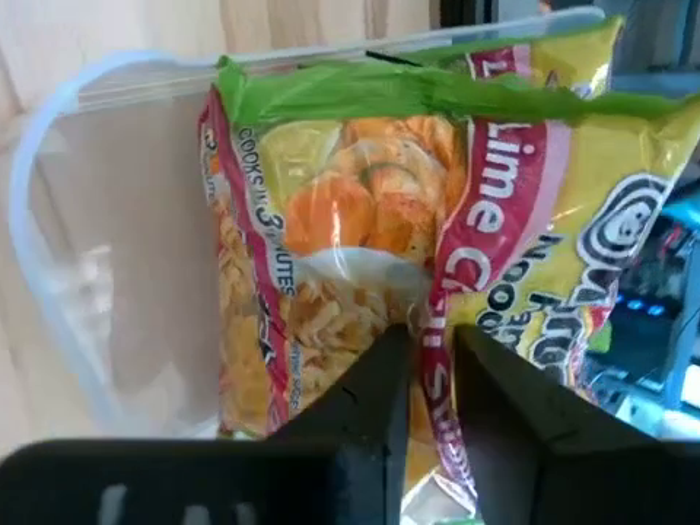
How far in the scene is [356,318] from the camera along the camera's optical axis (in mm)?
101

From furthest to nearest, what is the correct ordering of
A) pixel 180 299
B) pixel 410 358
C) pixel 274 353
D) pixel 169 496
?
pixel 180 299, pixel 274 353, pixel 410 358, pixel 169 496

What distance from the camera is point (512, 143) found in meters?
0.090

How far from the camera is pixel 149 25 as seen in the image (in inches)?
5.42

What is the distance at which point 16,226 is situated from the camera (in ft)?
0.421

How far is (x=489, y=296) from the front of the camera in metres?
0.096

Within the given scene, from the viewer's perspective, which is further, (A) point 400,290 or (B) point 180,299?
(B) point 180,299

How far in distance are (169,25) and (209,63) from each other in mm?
15

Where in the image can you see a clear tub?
(61, 292)

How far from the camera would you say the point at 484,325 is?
0.099 metres

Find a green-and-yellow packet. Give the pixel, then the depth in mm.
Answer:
[411,204], 91 mm

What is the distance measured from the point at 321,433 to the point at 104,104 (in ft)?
0.386

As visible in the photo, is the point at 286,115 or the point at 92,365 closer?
the point at 286,115

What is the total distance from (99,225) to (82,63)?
43 mm

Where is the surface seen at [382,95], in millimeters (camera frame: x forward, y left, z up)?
(97, -7, 34)

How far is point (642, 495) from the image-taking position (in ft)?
0.122

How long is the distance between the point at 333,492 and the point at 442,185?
0.069 metres

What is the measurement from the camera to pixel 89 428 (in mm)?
153

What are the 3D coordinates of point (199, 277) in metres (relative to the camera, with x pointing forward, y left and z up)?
(0.166, 0.051, -0.005)
